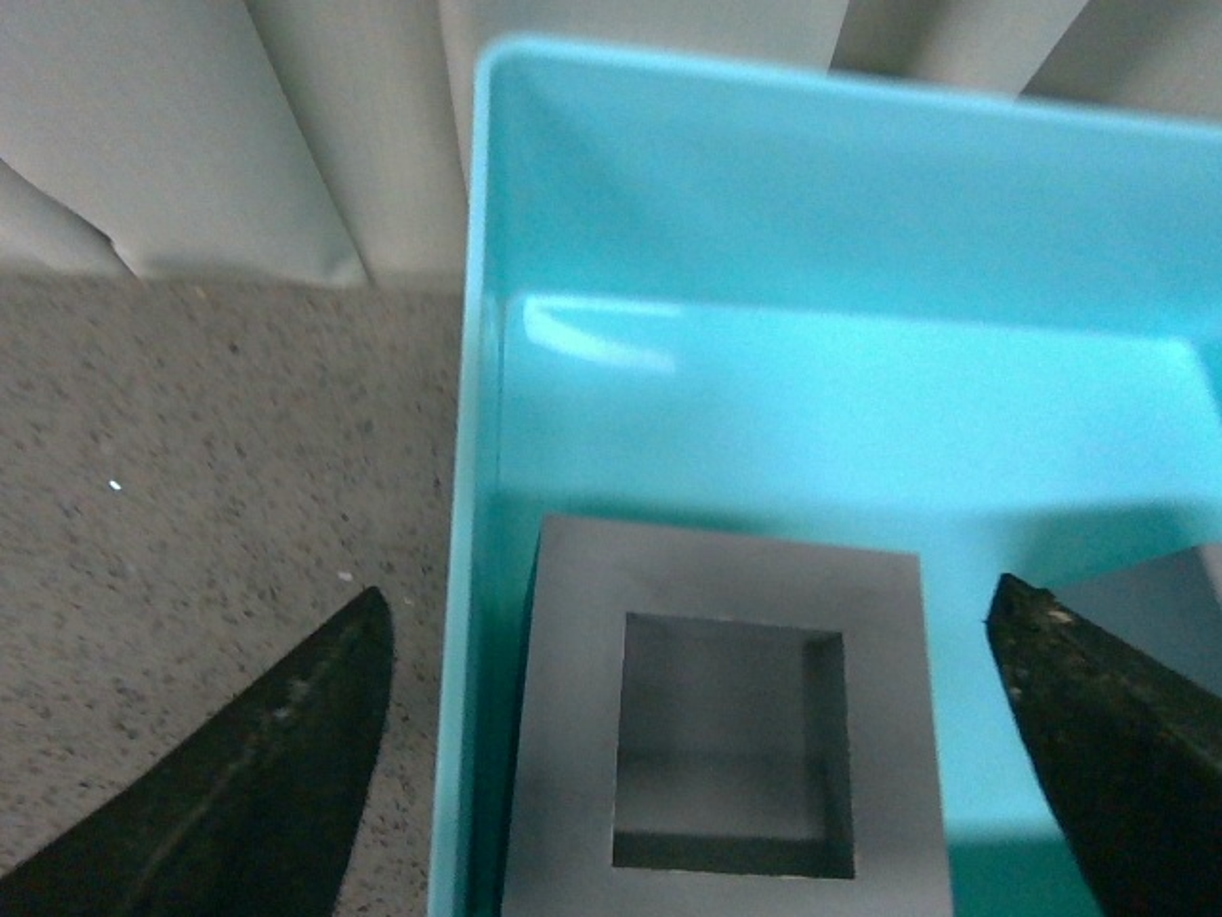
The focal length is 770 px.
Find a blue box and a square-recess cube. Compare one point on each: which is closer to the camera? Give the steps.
Blue box: pixel (783, 304), depth ~ 29.4 cm
Square-recess cube: pixel (728, 755), depth ~ 16.2 cm
Depths: 16.2 < 29.4
Answer: square-recess cube
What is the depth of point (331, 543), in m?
0.242
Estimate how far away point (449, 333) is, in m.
0.277
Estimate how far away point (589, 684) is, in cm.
15.6
